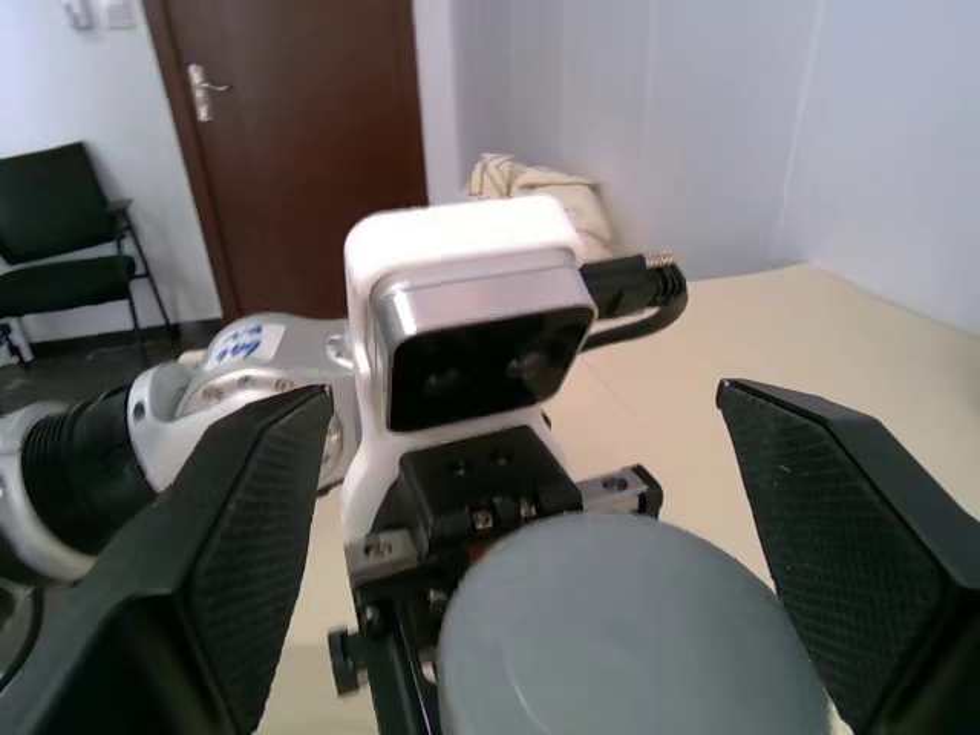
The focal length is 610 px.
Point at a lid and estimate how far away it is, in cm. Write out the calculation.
Pixel: (613, 628)
Edges: (444, 623), (790, 623)
Apparent size = 790 - 444 = 346 px
Real size ≈ 4.3 cm
Distance from the camera = focal length · real size / apparent size = 610 · 4.3 / 346 = 7.6 cm
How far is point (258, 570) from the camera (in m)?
0.069
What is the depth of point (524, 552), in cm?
8.7
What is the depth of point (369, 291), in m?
0.114
